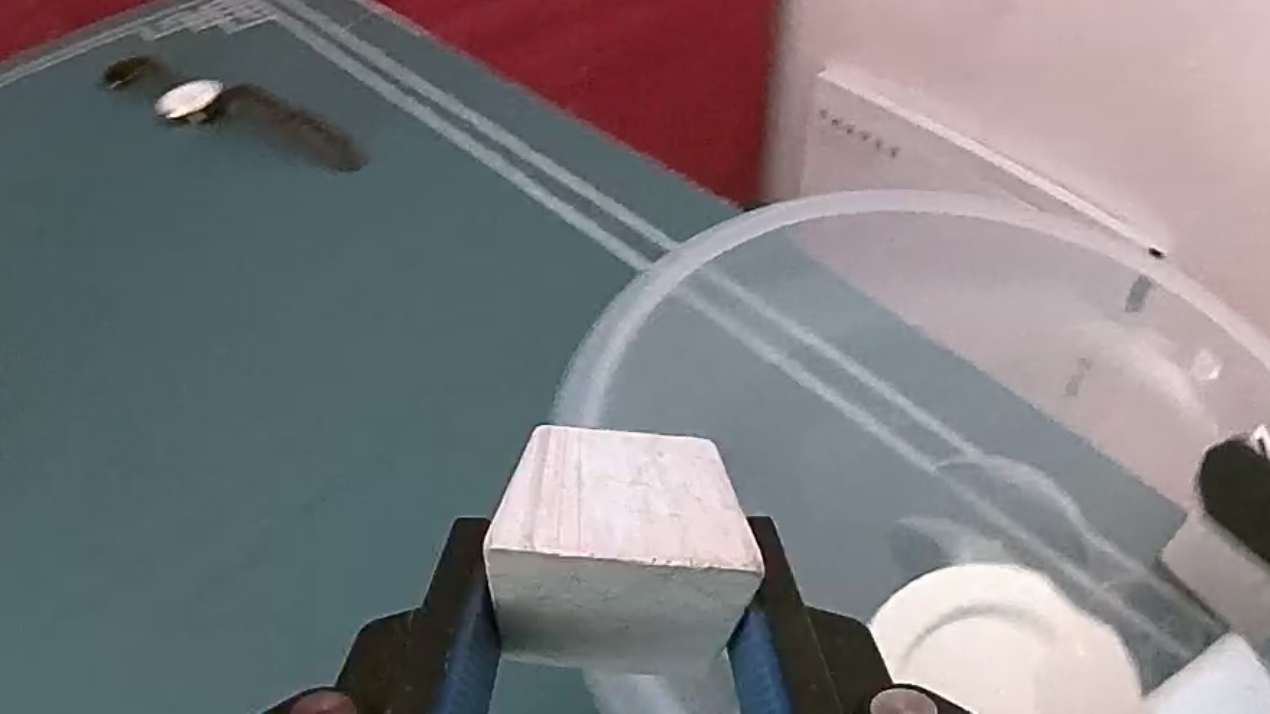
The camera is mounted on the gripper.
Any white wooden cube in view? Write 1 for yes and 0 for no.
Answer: 1
